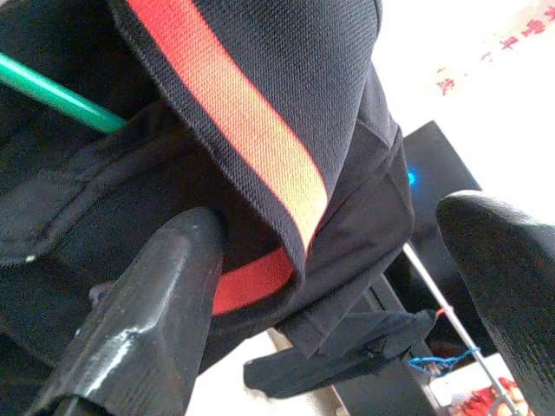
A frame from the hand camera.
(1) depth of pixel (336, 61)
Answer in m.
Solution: 0.09 m.
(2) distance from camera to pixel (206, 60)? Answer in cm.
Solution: 8 cm.
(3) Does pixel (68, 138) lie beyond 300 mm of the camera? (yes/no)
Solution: No.
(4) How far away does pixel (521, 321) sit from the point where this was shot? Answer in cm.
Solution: 7 cm.
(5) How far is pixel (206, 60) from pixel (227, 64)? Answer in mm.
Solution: 5 mm.
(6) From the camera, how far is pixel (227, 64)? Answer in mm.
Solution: 80 mm.
